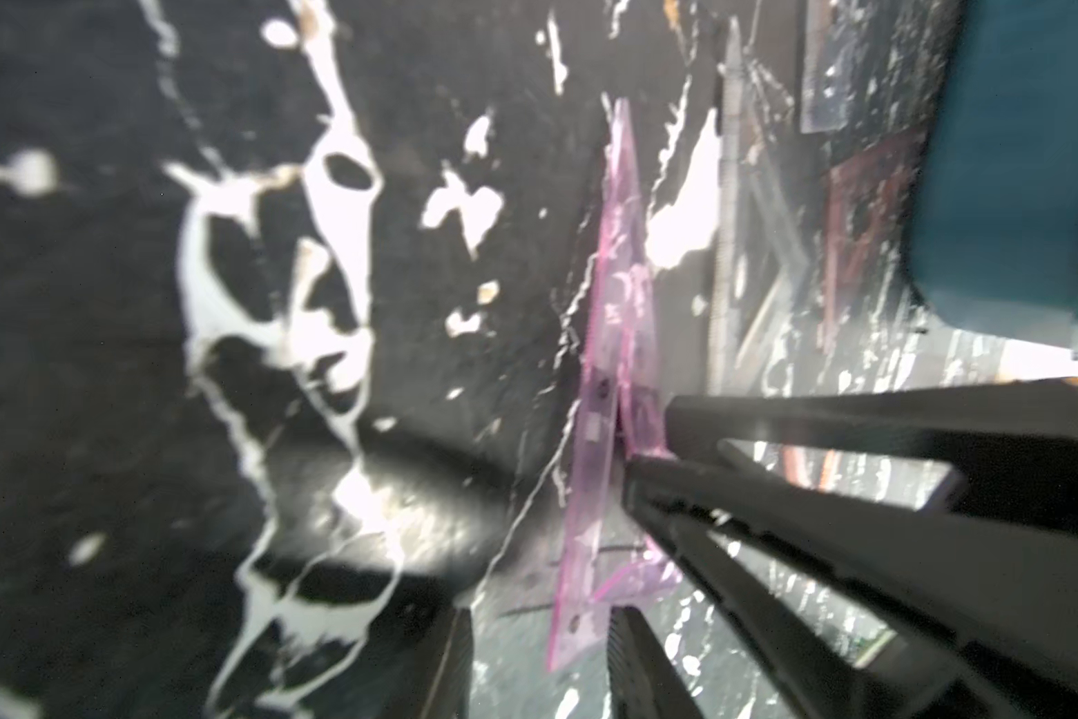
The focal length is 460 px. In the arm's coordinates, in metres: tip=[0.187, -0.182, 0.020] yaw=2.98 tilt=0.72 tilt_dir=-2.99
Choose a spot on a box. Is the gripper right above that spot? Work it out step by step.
Box: at (1042, 143)
Where the gripper would land: (508, 598)
Error right in the image: about 0.230 m
Error up in the image: about 0.106 m
Image right, in the arm's axes = (cos(yaw), sin(yaw)) = (cos(2.98), sin(2.98)) = (-0.987, 0.161)
Image up, in the arm's axes = (-sin(yaw), cos(yaw)) = (-0.161, -0.987)
Move = error right * image right + error up * image up = 0.230 * (-0.987, 0.161) + 0.106 * (-0.161, -0.987) = (-0.244, -0.068) m
New position = tip + move = (0.187, -0.182) + (-0.244, -0.068) = (-0.057, -0.250) m
Distance to move = sqrt((-0.244)^2 + (-0.068)^2) = 0.253 m
Lined up (within 0.02 m)? 0.253 >= 0.02, so no
